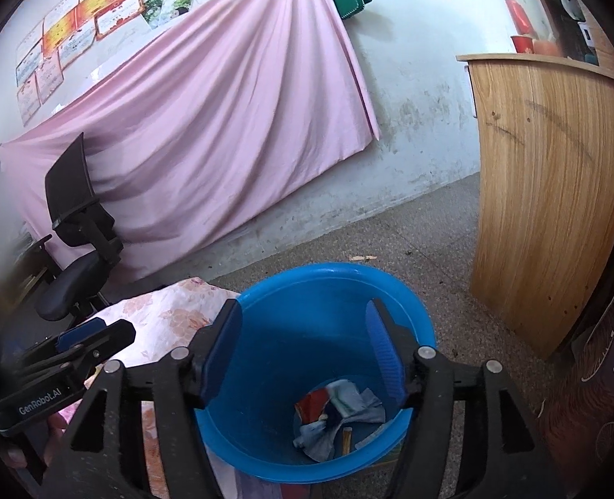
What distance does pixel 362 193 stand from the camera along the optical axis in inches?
46.72

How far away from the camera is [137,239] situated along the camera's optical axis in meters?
0.936

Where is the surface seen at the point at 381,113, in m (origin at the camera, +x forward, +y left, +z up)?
(1.005, -0.358, 0.643)

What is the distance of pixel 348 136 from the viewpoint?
3.141 feet

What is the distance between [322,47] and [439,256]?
38.20 inches

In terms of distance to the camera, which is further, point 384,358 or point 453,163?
point 453,163

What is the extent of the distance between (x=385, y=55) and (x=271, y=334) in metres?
1.244

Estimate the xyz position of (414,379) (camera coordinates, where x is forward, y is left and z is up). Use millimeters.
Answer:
(68, -36, -43)

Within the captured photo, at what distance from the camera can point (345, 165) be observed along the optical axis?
3.595ft

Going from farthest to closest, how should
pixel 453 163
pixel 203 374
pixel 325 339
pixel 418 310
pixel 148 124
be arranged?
pixel 453 163 → pixel 148 124 → pixel 325 339 → pixel 418 310 → pixel 203 374

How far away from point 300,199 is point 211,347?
42.52 inches

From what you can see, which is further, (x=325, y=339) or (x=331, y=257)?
(x=331, y=257)

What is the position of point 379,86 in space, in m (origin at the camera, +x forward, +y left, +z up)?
(0.934, -0.346, 0.764)

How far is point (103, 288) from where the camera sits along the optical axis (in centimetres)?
99.0

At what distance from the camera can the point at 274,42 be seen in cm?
71.3

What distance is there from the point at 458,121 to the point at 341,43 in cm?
83.5

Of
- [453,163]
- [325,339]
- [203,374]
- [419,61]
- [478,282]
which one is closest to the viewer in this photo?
[203,374]

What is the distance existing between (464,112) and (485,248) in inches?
42.20

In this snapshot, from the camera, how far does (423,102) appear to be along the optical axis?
3.320 ft

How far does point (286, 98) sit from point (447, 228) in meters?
0.893

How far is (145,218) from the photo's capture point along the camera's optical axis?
2.975ft

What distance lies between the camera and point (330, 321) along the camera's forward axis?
348mm

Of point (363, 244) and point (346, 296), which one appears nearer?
point (346, 296)
